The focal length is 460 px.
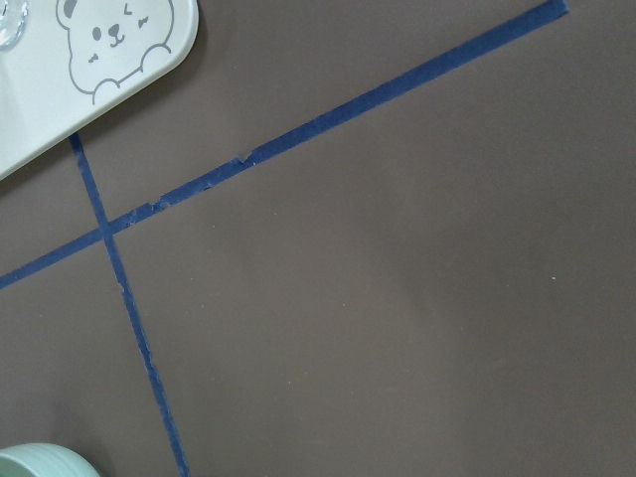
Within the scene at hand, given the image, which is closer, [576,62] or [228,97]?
[576,62]

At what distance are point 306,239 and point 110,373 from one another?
200mm

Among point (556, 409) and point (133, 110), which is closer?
point (556, 409)

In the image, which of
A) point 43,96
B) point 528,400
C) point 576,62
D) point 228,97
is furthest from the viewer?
point 43,96

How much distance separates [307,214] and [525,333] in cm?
13.8

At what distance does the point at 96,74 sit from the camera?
1.086ft

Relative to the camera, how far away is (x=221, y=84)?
29.5 centimetres

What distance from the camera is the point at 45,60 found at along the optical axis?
1.150 feet

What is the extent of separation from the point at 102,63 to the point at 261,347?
0.231 m

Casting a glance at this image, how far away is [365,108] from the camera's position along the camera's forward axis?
0.261 meters

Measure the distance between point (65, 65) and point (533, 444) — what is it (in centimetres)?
39.9

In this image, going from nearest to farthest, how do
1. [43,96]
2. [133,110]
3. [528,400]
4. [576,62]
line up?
1. [576,62]
2. [528,400]
3. [133,110]
4. [43,96]

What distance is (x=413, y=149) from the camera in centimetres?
25.3

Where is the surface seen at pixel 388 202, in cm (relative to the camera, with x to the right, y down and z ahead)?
(3.9, -2.0, 26.1)

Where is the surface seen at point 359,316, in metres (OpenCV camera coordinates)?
(0.024, 0.047, 0.274)

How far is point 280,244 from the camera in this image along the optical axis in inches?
11.39

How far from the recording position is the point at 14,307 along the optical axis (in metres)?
0.394

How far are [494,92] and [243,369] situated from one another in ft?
0.744

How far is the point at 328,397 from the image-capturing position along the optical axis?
11.28 inches

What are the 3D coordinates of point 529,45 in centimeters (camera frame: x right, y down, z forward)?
(10.4, -9.5, 22.6)

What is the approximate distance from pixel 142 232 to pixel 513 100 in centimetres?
25.5

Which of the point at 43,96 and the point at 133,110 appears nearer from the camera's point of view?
the point at 133,110

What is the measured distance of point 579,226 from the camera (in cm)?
22.5
